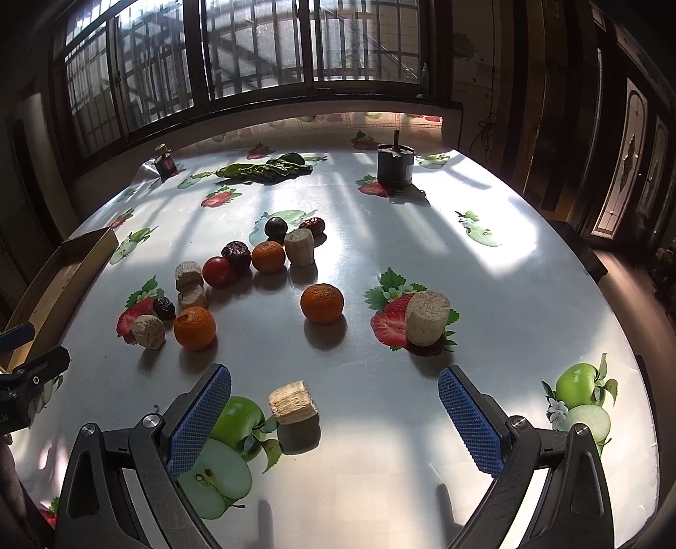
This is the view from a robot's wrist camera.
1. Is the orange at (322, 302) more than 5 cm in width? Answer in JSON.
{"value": false}
